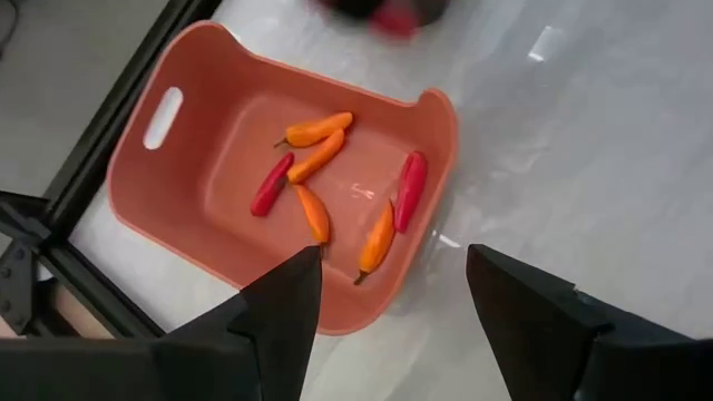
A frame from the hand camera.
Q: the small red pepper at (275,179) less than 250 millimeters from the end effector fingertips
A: Yes.
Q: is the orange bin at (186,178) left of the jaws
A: Yes.
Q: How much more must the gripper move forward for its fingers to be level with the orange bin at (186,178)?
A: 18 centimeters.
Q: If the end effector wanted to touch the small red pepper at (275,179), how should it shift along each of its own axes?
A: Left by 8 centimeters, then down by 2 centimeters, then forward by 17 centimeters.
